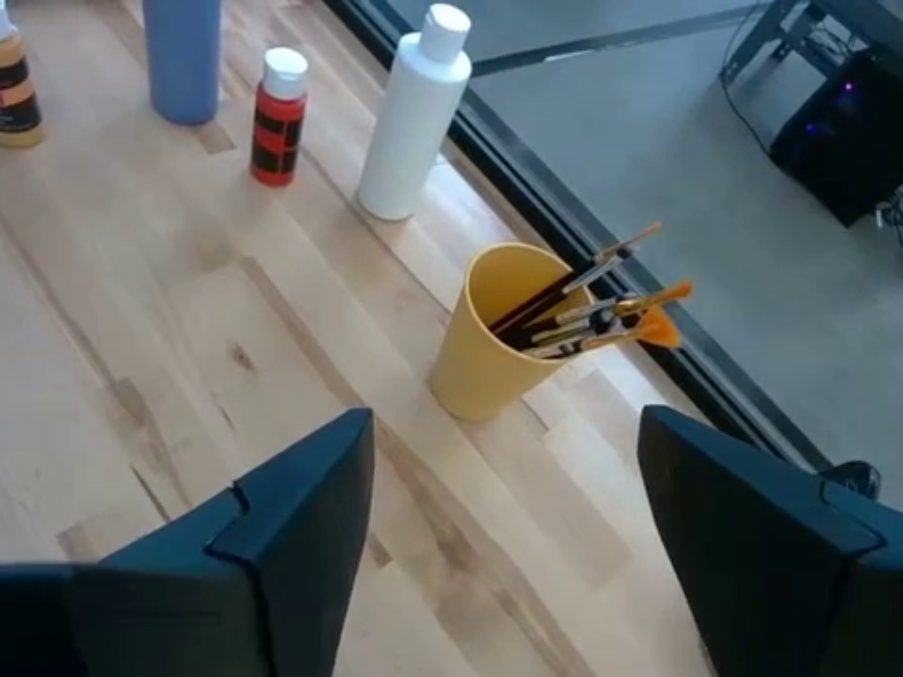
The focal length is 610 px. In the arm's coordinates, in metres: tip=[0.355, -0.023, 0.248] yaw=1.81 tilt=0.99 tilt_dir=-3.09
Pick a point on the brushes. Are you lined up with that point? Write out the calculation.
Brushes: pixel (589, 303)
Spot straight below the gripper: (347, 643)
Gap right in the picture: about 0.105 m
Gap up in the picture: about 0.161 m
Picture right, in the arm's axes = (cos(yaw), sin(yaw)) = (cos(1.81), sin(1.81)) = (-0.237, 0.972)
Picture up, in the arm's axes = (-sin(yaw), cos(yaw)) = (-0.972, -0.237)
Move = gap right * picture right + gap up * picture up = 0.105 * (-0.237, 0.972) + 0.161 * (-0.972, -0.237) = (-0.181, 0.064) m
Goal = tip + move = (0.355, -0.023) + (-0.181, 0.064) = (0.174, 0.041) m
Length of the move = sqrt((-0.181)^2 + 0.064^2) = 0.192 m
Lined up (within 0.02 m)? 0.192 >= 0.02, so no
